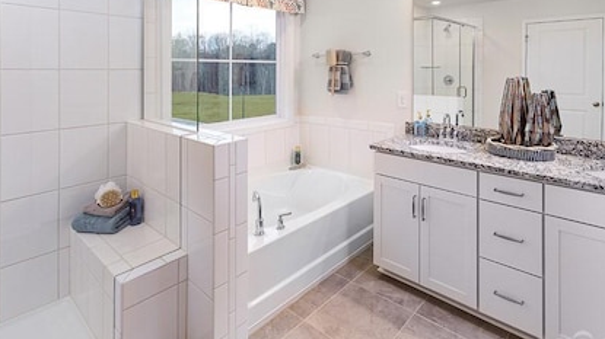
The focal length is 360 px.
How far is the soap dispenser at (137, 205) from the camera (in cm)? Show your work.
Endpoints: (136, 189), (137, 225)
Actual span ≈ 20.9 cm
Span in the image = √((137 − 136)² + (225 − 189)²) = 36 px
Distance from the camera = focal length × actual span ÷ span in the image = 360 × 20.9 ÷ 36 = 209.0 cm
